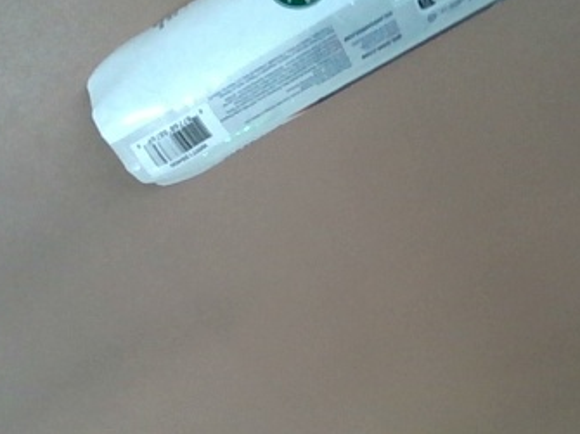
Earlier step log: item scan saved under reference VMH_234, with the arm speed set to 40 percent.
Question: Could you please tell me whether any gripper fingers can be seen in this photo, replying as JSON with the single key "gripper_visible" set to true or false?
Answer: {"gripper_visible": false}

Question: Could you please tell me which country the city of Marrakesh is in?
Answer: Marrakesh is in Morocco.

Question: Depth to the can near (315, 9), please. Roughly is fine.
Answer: 12 inches.

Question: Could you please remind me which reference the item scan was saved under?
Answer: VMH_234

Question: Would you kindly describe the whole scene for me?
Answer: A mostly white package with fine printed text, a barcode and part of a round green logo lies at an angle near the top of the view, running out of the frame. The rest of the photo shows a plain brownish surface with nothing else on it.

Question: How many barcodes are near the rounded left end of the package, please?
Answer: Just one

